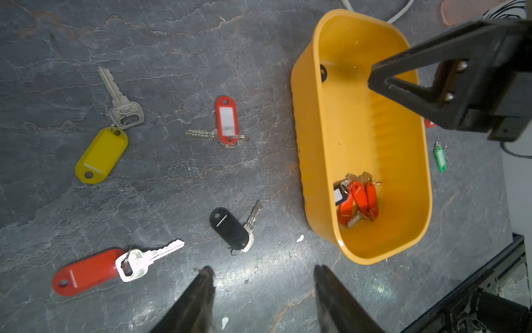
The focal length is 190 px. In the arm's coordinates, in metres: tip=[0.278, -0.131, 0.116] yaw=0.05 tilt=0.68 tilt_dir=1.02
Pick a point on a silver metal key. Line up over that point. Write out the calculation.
Silver metal key: at (141, 259)
Going straight down, the gripper lands at: (221, 228)
Gap right in the picture: about -0.070 m
Gap up in the picture: about -0.020 m
Picture right, in the arm's axes = (cos(yaw), sin(yaw)) = (cos(0.05), sin(0.05)) = (0.999, 0.050)
Picture up, in the arm's axes = (-sin(yaw), cos(yaw)) = (-0.050, 0.999)
Move = gap right * picture right + gap up * picture up = -0.070 * (0.999, 0.050) + (-0.020) * (-0.050, 0.999) = (-0.069, -0.023) m
Goal = tip + move = (0.278, -0.131) + (-0.069, -0.023) = (0.209, -0.154) m
Length of the move = sqrt((-0.069)^2 + (-0.023)^2) = 0.073 m
Already lined up (within 0.02 m)? 0.073 >= 0.02, so no
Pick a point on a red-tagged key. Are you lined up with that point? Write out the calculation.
Red-tagged key: at (89, 272)
Going straight down, the gripper lands at: (221, 228)
Gap right in the picture: about -0.105 m
Gap up in the picture: about -0.024 m
Picture right, in the arm's axes = (cos(yaw), sin(yaw)) = (cos(0.05), sin(0.05)) = (0.999, 0.050)
Picture up, in the arm's axes = (-sin(yaw), cos(yaw)) = (-0.050, 0.999)
Move = gap right * picture right + gap up * picture up = -0.105 * (0.999, 0.050) + (-0.024) * (-0.050, 0.999) = (-0.104, -0.029) m
Goal = tip + move = (0.278, -0.131) + (-0.104, -0.029) = (0.174, -0.160) m
Length of the move = sqrt((-0.104)^2 + (-0.029)^2) = 0.108 m
Lined up (within 0.02 m)? 0.108 >= 0.02, so no
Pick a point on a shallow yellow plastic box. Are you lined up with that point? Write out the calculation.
Shallow yellow plastic box: at (359, 133)
Going straight down, the gripper lands at: (221, 228)
Gap right in the picture: about 0.202 m
Gap up in the picture: about 0.112 m
Picture right, in the arm's axes = (cos(yaw), sin(yaw)) = (cos(0.05), sin(0.05)) = (0.999, 0.050)
Picture up, in the arm's axes = (-sin(yaw), cos(yaw)) = (-0.050, 0.999)
Move = gap right * picture right + gap up * picture up = 0.202 * (0.999, 0.050) + 0.112 * (-0.050, 0.999) = (0.196, 0.122) m
Goal = tip + move = (0.278, -0.131) + (0.196, 0.122) = (0.474, -0.009) m
Length of the move = sqrt(0.196^2 + 0.122^2) = 0.231 m
Lined up (within 0.02 m)? 0.231 >= 0.02, so no
